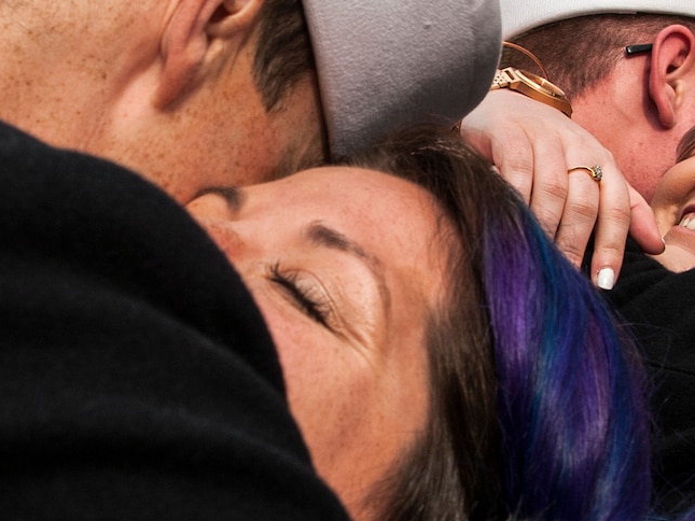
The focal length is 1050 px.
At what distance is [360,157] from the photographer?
6.00 feet

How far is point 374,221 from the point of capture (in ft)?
4.87

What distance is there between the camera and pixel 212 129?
166cm

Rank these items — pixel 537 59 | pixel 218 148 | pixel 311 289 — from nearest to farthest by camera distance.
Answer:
pixel 311 289
pixel 218 148
pixel 537 59

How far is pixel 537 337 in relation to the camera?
1.48m

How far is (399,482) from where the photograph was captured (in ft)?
4.41

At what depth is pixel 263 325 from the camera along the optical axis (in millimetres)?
978

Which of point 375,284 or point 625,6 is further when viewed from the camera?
point 625,6

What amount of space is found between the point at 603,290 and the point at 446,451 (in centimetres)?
81

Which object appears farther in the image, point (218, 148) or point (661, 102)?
point (661, 102)

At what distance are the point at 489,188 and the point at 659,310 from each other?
547 millimetres

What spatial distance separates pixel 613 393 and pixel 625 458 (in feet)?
0.32

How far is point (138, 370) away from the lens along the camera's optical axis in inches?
32.7

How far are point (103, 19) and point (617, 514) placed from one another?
100 cm

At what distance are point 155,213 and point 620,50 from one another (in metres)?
2.75

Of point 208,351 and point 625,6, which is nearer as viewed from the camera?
point 208,351

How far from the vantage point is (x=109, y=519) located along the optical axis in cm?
76

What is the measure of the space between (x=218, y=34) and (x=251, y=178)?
241 mm

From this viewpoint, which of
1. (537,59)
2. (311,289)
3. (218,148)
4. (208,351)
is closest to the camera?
(208,351)

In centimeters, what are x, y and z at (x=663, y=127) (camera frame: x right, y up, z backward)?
(102, 43, -331)

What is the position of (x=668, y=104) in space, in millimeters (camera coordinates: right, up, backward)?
(1028, 499, -3282)

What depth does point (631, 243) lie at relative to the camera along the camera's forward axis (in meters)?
2.35

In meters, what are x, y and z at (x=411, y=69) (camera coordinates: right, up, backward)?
(0.11, 0.33, -1.78)
